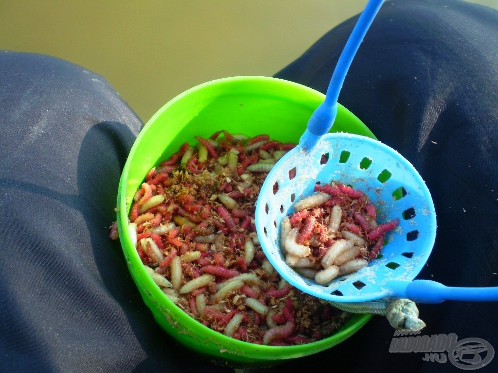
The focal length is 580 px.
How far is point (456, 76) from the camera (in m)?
0.199
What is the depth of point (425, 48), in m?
0.207
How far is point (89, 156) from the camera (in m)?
0.200
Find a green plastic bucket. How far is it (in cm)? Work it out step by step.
Location: (204, 120)
Opposite edges: (208, 359), (230, 78)
Span in the image = √((230 − 208)² + (359 − 78)²) = 282 px
Actual span ≈ 10.3 cm
Distance = focal length × actual span / span in the image = 580 × 10.3 / 282 = 21.2 cm
